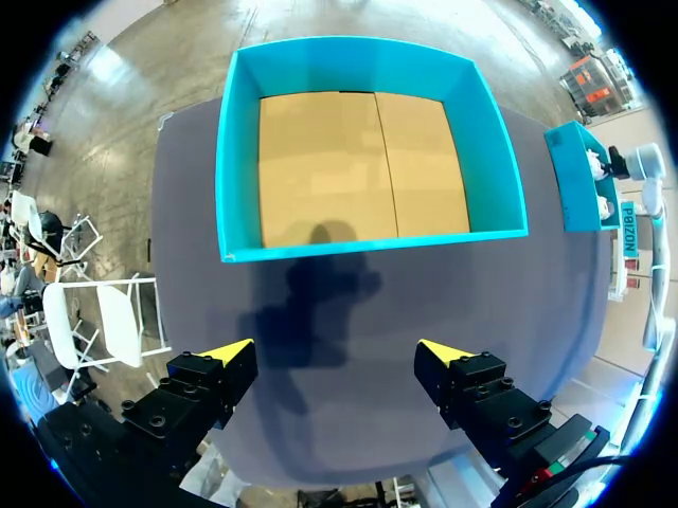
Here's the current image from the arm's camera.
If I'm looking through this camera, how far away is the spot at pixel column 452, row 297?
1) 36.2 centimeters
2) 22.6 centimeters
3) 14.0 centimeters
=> 1
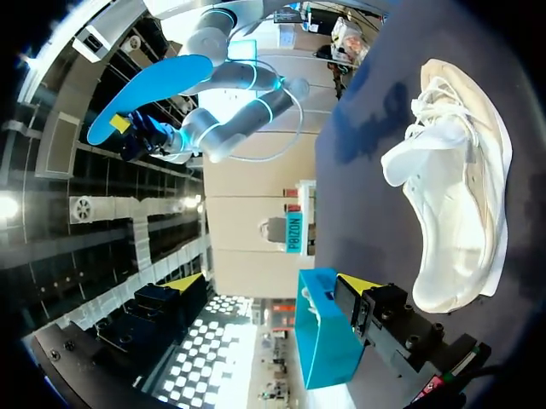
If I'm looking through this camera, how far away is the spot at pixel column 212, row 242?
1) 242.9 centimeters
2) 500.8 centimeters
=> 1
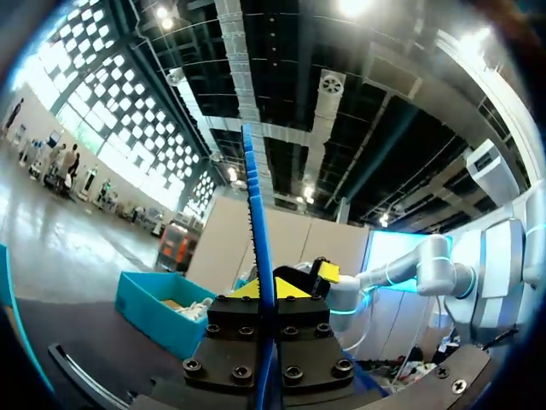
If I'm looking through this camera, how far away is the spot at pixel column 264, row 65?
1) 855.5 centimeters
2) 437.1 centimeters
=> 2
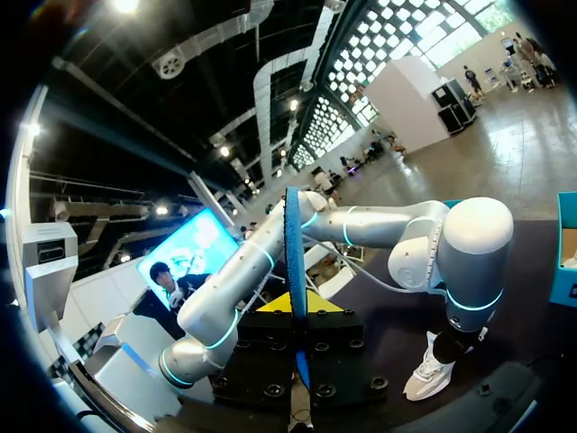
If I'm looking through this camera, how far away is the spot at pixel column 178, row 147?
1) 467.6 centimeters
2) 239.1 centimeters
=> 1
